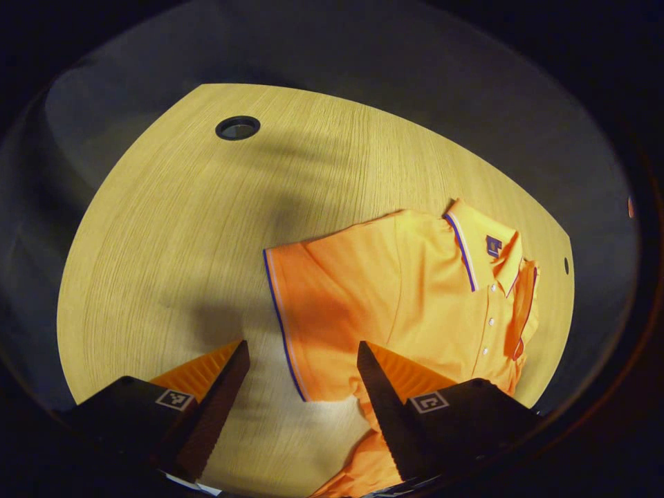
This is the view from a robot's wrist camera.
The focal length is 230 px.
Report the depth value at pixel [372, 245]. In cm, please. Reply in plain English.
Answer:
The range from the camera to pixel [372, 245] is 21.4 cm.
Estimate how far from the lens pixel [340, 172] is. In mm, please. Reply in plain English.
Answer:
Pixel [340, 172] has a depth from the camera of 237 mm.
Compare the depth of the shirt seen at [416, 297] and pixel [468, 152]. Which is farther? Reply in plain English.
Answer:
Comparing pixel [468, 152] and the shirt seen at [416, 297], the more distant object is pixel [468, 152].
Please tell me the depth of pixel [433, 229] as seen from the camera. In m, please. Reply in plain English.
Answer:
Measured from the camera, pixel [433, 229] is 0.231 m away.
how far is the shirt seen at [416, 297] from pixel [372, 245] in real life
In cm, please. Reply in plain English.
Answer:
The real-world distance between pixel [372, 245] and the shirt seen at [416, 297] is approximately 7.4 cm.
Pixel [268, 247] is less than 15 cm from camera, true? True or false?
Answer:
False.
